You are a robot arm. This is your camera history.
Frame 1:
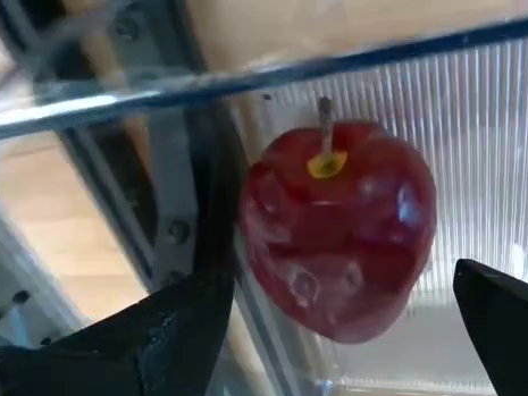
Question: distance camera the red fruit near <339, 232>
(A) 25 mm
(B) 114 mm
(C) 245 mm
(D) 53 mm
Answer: B

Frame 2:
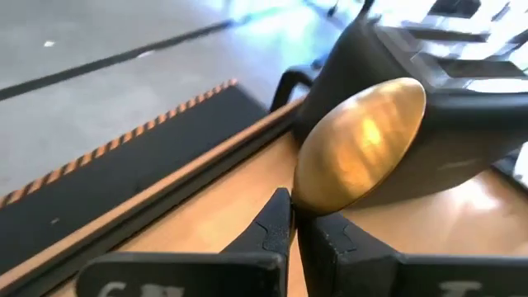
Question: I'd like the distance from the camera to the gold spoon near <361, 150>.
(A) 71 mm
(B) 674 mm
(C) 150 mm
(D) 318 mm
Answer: A

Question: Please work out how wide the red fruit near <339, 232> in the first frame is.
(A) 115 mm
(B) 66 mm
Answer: B

